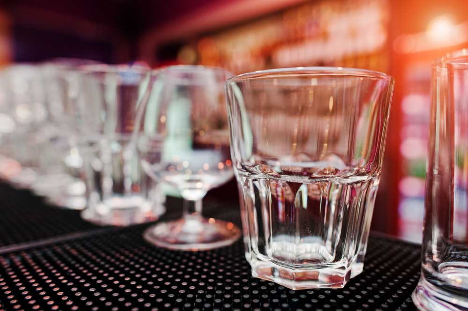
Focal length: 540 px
What depth would a depth sensor at the camera report for the glass rim @ (x=311, y=73)?
[A] 46.8 cm
[B] 26.8 cm

B

camera to the faceted tumbler @ (x=308, y=168) distance pls
[A] 12.9 cm
[B] 43.1 cm
[C] 19.2 cm
[D] 28.8 cm

D

Between the round glass foot @ (x=193, y=234) and the glass base @ (x=305, y=275), which is nearer the lens?
[A] the round glass foot
[B] the glass base

B

The point at (x=433, y=253) is how far from the camera?
[A] 16.4 cm
[B] 25.5 cm

B

